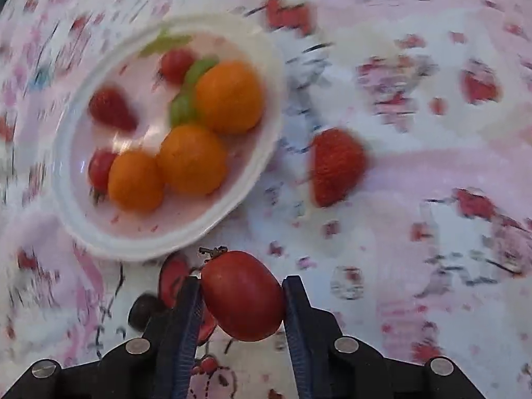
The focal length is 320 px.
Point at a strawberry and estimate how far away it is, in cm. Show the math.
Pixel: (340, 160)
Endpoints: (339, 128), (339, 201)
Apparent span = 201 - 128 = 73 px
Physical span ~ 3.7 cm
Distance = focal length * physical span / apparent span = 320 * 3.7 / 73 = 16.2 cm
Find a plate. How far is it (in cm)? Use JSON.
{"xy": [112, 232], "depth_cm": 20.9}
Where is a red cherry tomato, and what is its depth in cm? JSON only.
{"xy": [175, 63], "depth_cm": 22.1}
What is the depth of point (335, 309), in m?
0.151
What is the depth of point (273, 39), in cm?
20.9
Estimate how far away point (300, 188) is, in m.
0.179
